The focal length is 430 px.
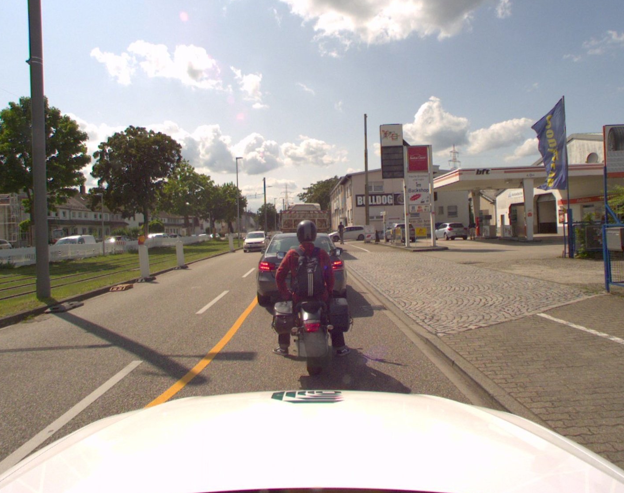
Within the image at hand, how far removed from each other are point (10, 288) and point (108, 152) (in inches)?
1206

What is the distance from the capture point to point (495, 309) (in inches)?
294

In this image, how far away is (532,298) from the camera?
26.6ft

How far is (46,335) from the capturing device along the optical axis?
6888 mm

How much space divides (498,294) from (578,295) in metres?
1.37

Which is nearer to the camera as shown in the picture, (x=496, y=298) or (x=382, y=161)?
(x=496, y=298)

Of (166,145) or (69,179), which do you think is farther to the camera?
(166,145)

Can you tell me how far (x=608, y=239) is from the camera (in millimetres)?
8169

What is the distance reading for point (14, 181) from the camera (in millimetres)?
22604

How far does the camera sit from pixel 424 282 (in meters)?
11.0

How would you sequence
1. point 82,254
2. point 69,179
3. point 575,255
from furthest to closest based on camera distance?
point 82,254 → point 69,179 → point 575,255

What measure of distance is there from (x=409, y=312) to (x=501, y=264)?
8.31 metres

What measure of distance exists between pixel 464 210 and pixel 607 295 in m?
54.6

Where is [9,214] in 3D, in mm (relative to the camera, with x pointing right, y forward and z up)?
(-34302, 47473, 3641)

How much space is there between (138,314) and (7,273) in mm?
15455

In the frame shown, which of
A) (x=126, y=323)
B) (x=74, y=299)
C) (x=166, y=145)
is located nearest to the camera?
(x=126, y=323)

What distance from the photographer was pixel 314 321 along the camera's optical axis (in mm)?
4439

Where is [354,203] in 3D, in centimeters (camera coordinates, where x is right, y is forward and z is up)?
(483, 4963, 501)

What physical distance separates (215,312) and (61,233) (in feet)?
196

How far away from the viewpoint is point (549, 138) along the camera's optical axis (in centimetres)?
1695

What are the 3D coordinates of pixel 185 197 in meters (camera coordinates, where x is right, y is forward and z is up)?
(-16.77, 55.91, 6.40)

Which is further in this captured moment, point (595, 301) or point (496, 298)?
point (496, 298)

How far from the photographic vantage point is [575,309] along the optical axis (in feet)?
23.1
